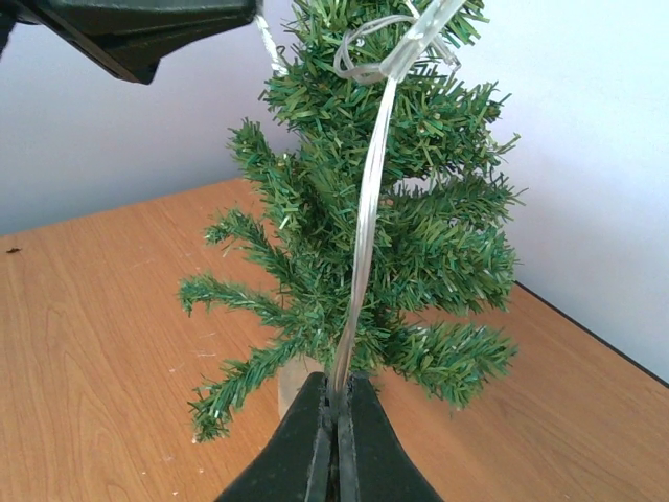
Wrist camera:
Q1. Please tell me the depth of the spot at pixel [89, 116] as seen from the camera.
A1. 658 mm

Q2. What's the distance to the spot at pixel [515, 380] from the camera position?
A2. 492 mm

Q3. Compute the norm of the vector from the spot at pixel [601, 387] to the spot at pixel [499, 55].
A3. 451 mm

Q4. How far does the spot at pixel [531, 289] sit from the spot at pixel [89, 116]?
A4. 764 mm

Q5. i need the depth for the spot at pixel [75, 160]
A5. 679 mm

